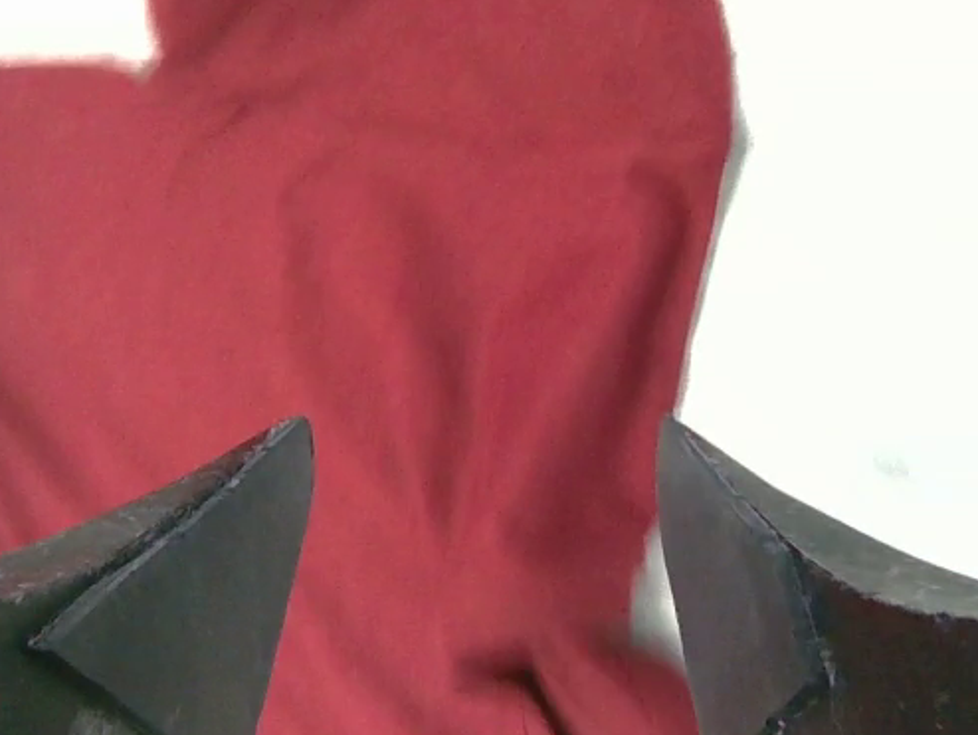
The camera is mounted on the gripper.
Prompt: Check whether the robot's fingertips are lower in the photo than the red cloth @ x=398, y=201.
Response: Yes

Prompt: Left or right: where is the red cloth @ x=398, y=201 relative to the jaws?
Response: Left

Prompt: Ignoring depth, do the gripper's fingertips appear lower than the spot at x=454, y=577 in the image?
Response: No

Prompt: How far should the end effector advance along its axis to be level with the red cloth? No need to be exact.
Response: Approximately 14 centimeters

